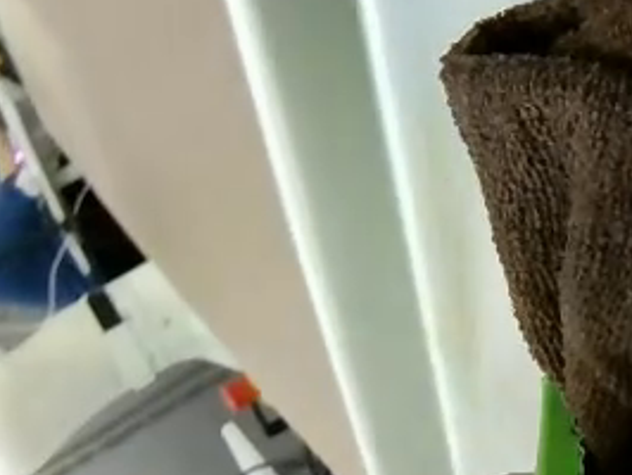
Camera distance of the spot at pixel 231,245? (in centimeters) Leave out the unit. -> 41.9
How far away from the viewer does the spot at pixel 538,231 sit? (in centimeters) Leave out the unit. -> 11.8
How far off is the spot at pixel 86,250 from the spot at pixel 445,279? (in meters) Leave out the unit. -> 2.304
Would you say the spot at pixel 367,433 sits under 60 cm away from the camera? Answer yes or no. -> Yes
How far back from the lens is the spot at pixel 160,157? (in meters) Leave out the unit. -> 0.462
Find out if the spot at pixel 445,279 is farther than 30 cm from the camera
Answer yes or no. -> No
